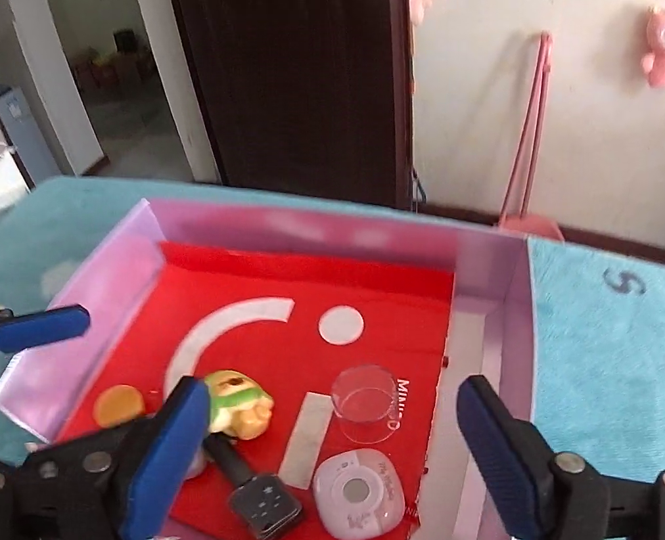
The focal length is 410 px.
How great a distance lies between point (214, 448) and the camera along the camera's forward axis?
0.733 ft

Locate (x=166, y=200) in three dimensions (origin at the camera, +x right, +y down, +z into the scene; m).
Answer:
(-0.144, -0.061, 0.326)

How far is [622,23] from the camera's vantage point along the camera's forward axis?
717 millimetres

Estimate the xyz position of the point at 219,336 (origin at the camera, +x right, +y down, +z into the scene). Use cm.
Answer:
(-8.8, 5.2, 30.2)

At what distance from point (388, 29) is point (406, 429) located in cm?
79.1

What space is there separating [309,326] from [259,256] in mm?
70

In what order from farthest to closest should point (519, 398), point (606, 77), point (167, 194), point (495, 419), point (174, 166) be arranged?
1. point (174, 166)
2. point (606, 77)
3. point (167, 194)
4. point (519, 398)
5. point (495, 419)

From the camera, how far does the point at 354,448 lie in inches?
8.98

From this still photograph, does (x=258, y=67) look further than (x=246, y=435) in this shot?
Yes

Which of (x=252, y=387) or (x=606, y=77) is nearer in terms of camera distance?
(x=252, y=387)

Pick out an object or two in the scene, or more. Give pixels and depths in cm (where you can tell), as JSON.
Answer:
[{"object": "clear round cup", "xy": [365, 405]}, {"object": "white oval compact", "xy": [359, 494], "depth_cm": 18.6}]

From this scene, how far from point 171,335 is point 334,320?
0.439 ft

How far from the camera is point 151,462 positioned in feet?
0.230

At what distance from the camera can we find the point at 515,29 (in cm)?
87.6

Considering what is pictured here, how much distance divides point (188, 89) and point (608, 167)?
1.505m

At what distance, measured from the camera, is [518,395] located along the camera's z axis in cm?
19.3

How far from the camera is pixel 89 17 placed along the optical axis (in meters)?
3.312

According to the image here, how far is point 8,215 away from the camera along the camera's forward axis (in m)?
0.523
